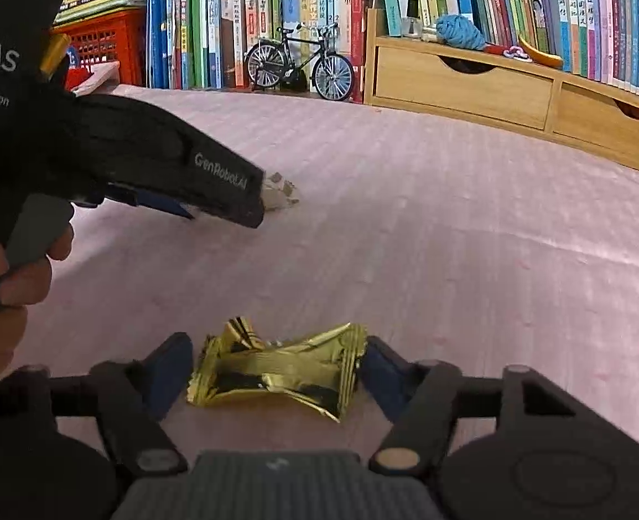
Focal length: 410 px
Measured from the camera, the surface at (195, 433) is 0.135 meters away.
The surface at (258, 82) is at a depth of 0.568 meters.
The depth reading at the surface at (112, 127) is 0.117 meters.
